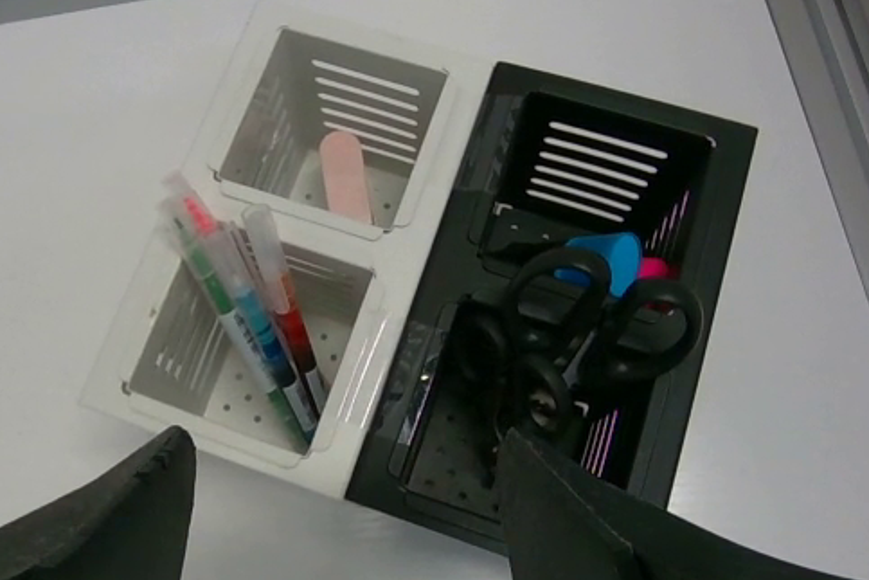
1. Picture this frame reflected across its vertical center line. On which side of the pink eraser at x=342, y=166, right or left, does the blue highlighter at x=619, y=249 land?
Left
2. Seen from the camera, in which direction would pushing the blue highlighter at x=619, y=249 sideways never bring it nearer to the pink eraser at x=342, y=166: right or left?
Right
